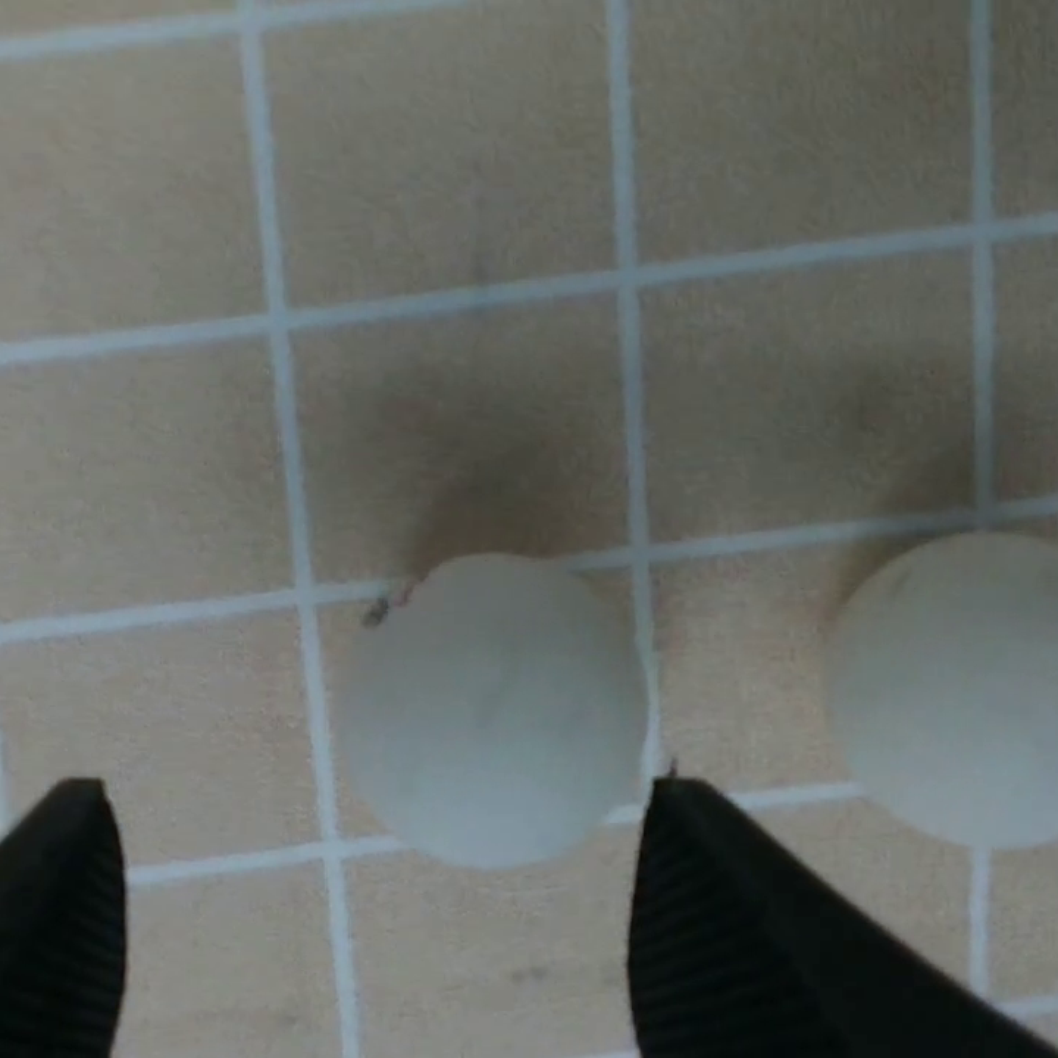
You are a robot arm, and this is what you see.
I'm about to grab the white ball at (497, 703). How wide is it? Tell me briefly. Looks like 1.5 inches.
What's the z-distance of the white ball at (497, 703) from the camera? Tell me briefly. Approximately 6.0 inches.
